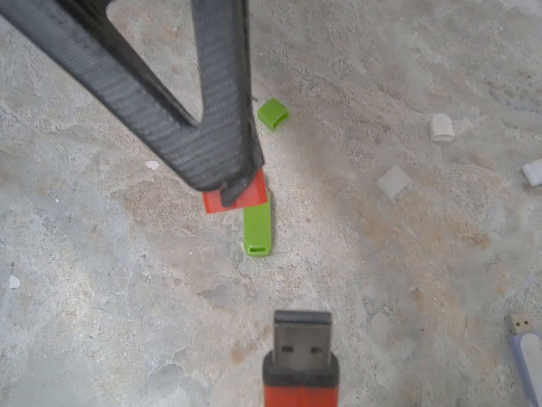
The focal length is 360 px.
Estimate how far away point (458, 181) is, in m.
0.277
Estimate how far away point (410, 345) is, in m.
0.237
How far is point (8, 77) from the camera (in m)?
0.276
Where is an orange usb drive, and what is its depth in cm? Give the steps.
Position in the image: (299, 366)
Edges: (265, 398), (337, 398)
Apparent size = 337 - 265 = 72 px
Actual size ≈ 1.6 cm
Distance = focal length * actual size / apparent size = 360 * 1.6 / 72 = 8.0 cm
